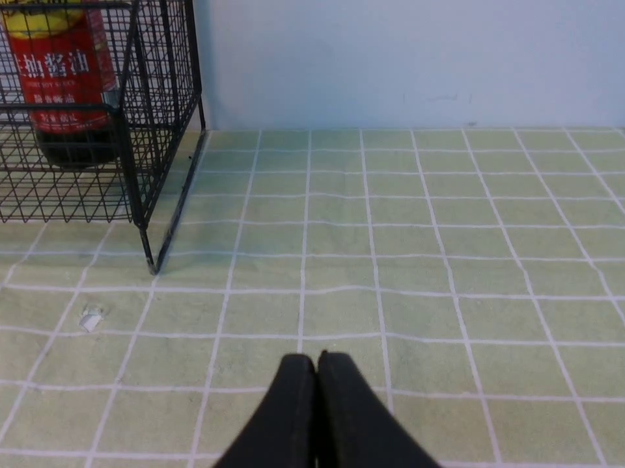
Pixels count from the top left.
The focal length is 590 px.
Who's closer to the camera, the point at [8, 296] or the point at [469, 38]?
A: the point at [469, 38] B: the point at [8, 296]
Answer:
B
How much distance separates the camera from the point at [599, 233]?
A: 42.7 cm B: 25.1 cm
Answer:
A
Pick the farther one: the point at [98, 124] or the point at [125, 83].
A: the point at [125, 83] B: the point at [98, 124]
Answer:
B
the depth at the point at [349, 390]?
A: 9.6 cm B: 6.9 cm C: 19.1 cm D: 13.6 cm
Answer:
A
Depth reading at the point at [547, 127]?
A: 30.6 cm B: 57.3 cm C: 107.3 cm
Answer:
B
